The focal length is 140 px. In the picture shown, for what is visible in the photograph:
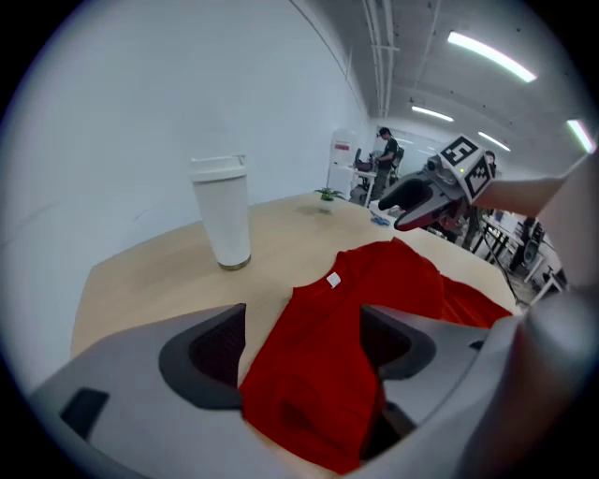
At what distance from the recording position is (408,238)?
40.6 cm

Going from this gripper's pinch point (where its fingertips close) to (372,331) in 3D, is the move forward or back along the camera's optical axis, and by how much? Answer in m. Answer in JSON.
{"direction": "back", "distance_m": 0.023}

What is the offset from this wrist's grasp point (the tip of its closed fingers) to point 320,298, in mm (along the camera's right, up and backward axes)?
(19, -36, -88)

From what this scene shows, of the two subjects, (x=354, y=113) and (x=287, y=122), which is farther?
(x=354, y=113)

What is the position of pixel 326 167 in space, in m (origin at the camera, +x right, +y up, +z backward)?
(0.288, 0.853, -1.591)

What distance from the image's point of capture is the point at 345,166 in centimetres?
163.6

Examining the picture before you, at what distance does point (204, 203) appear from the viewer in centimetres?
17.1

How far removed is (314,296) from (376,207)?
1.669 m

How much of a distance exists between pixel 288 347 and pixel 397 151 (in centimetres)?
315.8

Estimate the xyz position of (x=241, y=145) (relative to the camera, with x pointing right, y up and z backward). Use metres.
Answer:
(-0.280, 0.426, -0.549)

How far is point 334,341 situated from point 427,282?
242 millimetres

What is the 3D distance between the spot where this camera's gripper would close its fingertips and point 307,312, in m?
0.081

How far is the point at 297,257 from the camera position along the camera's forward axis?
29.5 cm

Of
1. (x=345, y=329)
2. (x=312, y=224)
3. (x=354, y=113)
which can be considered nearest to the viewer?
(x=345, y=329)

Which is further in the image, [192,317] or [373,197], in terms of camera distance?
[373,197]

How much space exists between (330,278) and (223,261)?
0.191m

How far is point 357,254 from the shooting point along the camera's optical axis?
290 mm

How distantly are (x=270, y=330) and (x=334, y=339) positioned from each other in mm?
82

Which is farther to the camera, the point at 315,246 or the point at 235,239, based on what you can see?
the point at 315,246

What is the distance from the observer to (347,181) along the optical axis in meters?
1.672

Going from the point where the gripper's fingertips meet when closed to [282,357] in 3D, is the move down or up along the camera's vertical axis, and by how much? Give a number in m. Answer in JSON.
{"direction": "down", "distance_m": 0.076}

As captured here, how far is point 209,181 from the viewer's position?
15.4cm

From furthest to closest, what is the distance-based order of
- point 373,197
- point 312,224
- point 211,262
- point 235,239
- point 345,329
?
point 373,197 → point 312,224 → point 211,262 → point 235,239 → point 345,329

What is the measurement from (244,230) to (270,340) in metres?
0.172

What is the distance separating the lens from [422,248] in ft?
1.174

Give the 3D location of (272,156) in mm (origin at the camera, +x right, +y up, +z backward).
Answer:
(-175, 487, -764)

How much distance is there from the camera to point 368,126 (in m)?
3.584
